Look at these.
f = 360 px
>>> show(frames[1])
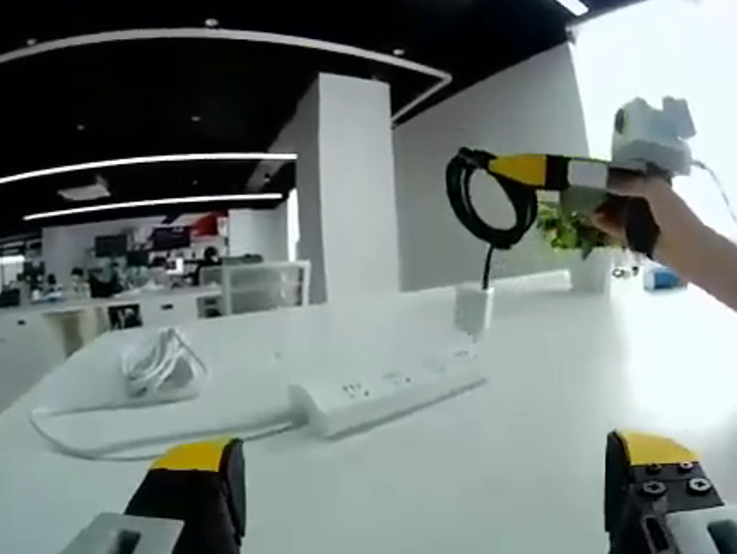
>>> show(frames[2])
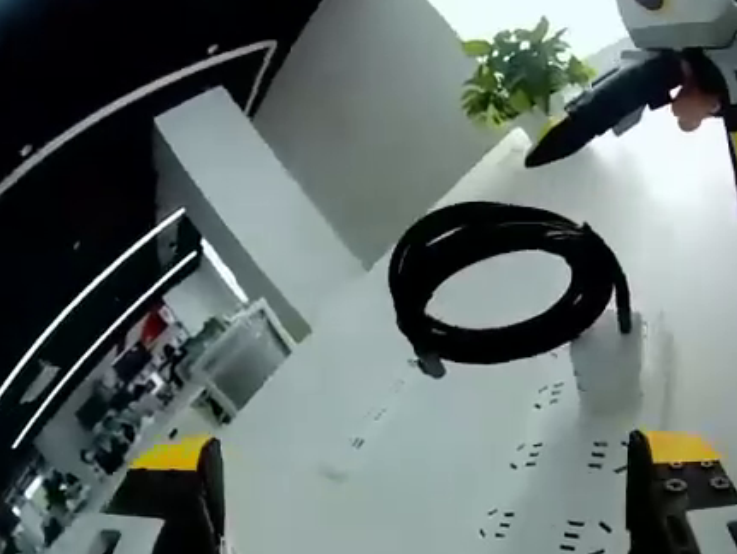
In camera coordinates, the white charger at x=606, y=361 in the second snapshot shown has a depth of 14.7 centimetres.
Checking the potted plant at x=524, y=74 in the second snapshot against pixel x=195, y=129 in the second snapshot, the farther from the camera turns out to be pixel x=195, y=129 in the second snapshot.
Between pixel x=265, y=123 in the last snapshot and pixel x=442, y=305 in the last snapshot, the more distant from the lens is pixel x=265, y=123 in the last snapshot.
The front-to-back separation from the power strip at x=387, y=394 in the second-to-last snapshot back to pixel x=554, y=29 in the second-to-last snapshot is 181.1 centimetres.
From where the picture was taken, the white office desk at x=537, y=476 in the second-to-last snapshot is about 18.7 centimetres away.
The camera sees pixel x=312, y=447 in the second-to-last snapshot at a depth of 26.3 centimetres.
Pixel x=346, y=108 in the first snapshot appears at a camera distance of 319.1 centimetres.
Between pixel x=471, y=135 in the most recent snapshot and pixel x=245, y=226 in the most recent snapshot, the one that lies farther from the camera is pixel x=245, y=226 in the most recent snapshot.
